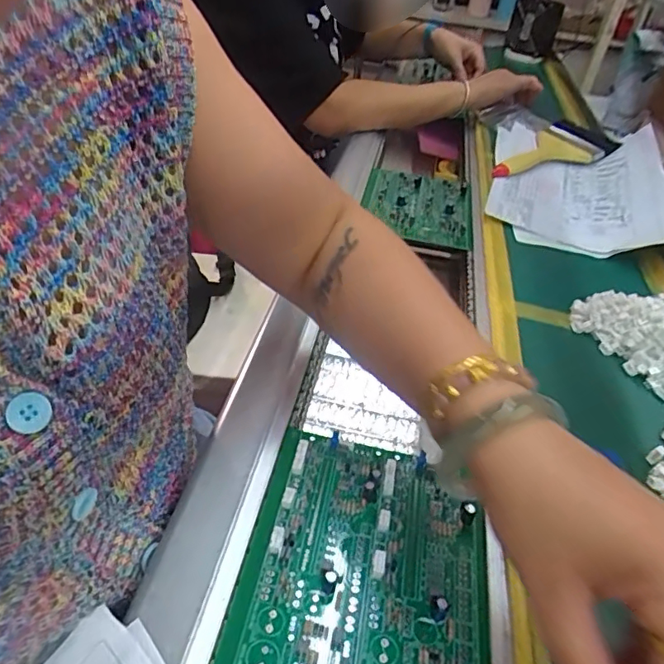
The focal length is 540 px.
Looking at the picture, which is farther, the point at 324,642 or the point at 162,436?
the point at 162,436

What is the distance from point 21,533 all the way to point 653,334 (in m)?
0.47

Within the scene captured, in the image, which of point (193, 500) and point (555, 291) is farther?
point (555, 291)

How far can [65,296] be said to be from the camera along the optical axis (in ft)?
0.75

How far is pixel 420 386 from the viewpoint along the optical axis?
0.27 m

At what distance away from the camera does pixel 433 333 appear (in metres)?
0.28

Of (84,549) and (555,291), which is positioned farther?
(555,291)

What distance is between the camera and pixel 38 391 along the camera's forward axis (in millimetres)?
226

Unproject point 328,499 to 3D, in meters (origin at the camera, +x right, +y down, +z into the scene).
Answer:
(-0.003, 0.107, 0.346)

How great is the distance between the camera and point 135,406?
10.71 inches

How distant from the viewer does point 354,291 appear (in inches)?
13.00

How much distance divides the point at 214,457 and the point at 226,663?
0.12 m

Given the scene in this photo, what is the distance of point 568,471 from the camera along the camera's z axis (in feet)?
0.68

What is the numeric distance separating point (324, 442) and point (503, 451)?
0.17m

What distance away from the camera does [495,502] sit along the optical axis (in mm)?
222

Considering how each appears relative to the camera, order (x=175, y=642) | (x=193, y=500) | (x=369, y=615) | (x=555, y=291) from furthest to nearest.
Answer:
1. (x=555, y=291)
2. (x=193, y=500)
3. (x=369, y=615)
4. (x=175, y=642)

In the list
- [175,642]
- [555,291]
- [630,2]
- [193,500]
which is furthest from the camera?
[630,2]

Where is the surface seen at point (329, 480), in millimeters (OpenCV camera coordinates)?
(-2, 98, 356)

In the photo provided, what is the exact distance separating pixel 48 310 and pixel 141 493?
0.476 feet

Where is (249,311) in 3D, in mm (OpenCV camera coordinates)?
(-126, -31, 815)

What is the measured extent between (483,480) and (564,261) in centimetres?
41.6

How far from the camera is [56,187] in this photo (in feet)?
0.73

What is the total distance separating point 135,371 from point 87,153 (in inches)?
4.06
